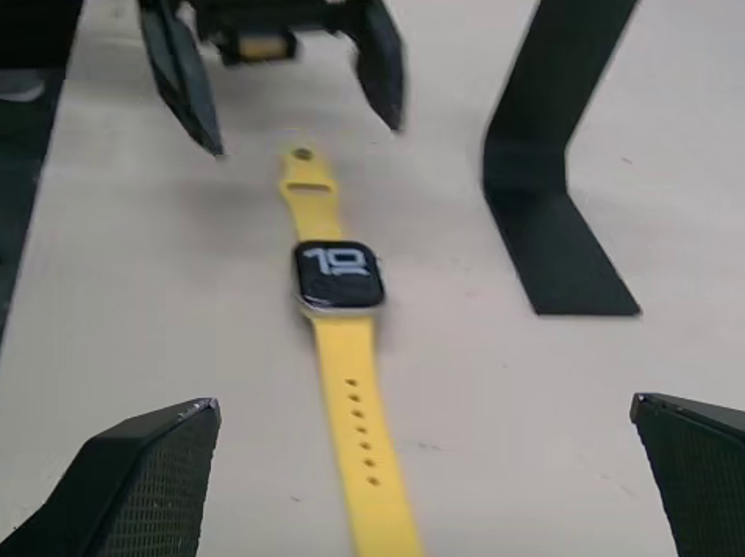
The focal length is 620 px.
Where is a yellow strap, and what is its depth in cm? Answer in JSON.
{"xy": [388, 545], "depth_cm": 18.4}
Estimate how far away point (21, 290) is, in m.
0.219
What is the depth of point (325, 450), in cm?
20.2
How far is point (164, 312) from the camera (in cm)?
22.5
